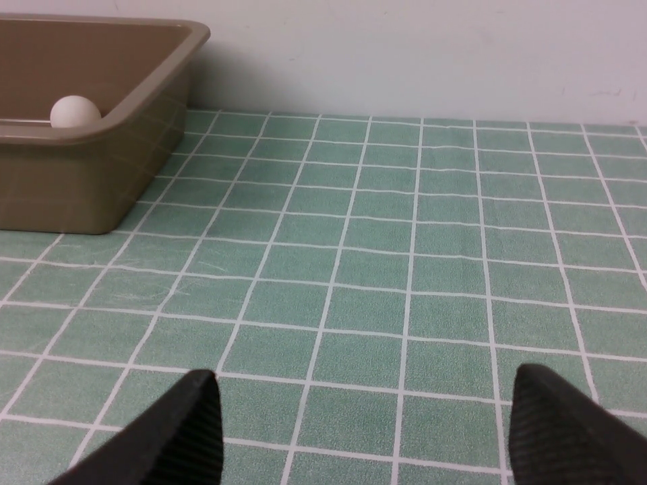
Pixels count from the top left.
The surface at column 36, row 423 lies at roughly 30.0 cm from the camera.
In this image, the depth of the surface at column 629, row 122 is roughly 55.5 cm.
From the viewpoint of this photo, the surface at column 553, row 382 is 10.2 cm away.
